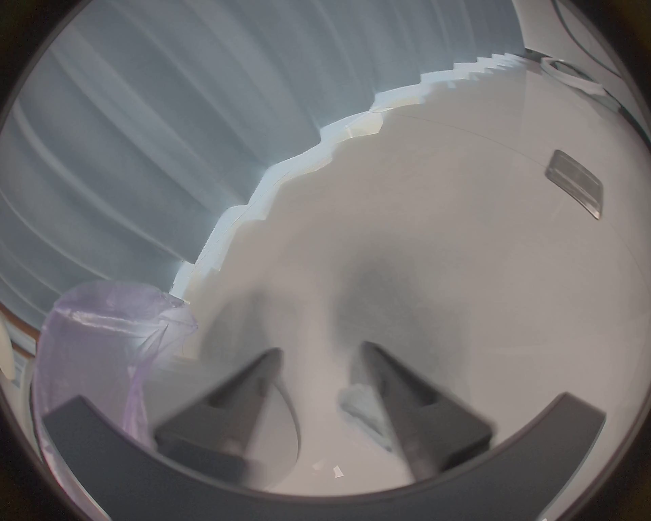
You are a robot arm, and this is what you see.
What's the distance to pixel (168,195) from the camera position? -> approx. 31.7 cm
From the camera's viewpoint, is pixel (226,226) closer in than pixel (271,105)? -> no
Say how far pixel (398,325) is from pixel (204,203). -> approx. 50.5 cm
